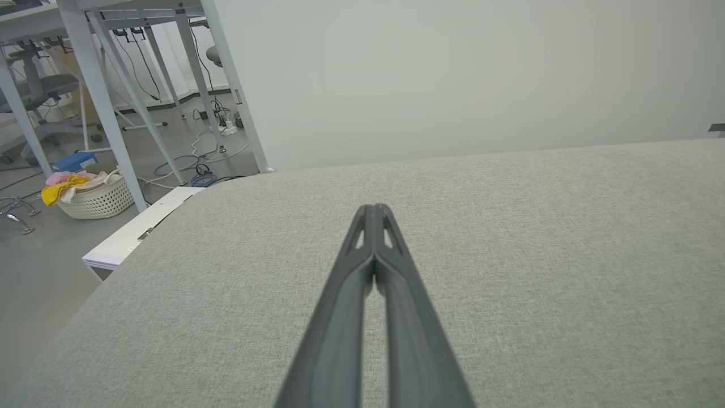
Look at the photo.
What's the distance from my viewpoint to point (212, 229)?
=> 36.6cm.
Out of point (230, 321) and point (224, 157), which one is the farther away?
=> Point (224, 157).
If I'm looking through this camera, how far away is point (275, 64)?
=> 61.5cm.
